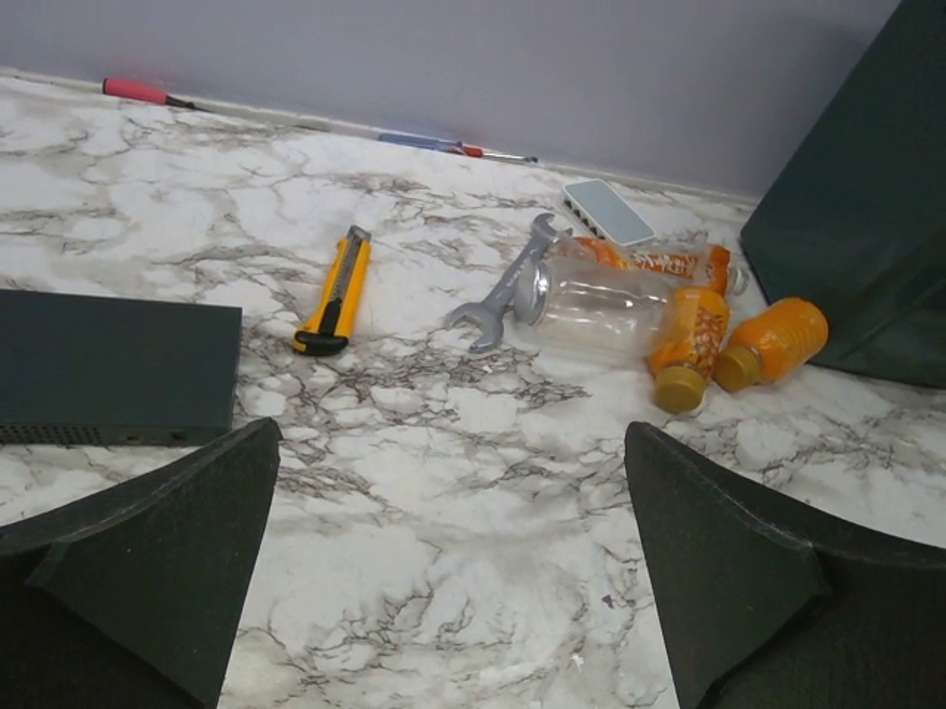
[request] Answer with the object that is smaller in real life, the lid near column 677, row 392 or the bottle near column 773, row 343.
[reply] The lid
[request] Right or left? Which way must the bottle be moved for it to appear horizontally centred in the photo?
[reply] Left
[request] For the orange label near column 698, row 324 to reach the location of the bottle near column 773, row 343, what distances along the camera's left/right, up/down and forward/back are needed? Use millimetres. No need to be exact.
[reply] 81 mm to the right / 16 mm down / 29 mm forward
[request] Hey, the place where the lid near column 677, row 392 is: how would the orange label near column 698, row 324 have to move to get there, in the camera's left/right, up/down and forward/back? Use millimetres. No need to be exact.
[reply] 23 mm to the left / 58 mm down / 16 mm back
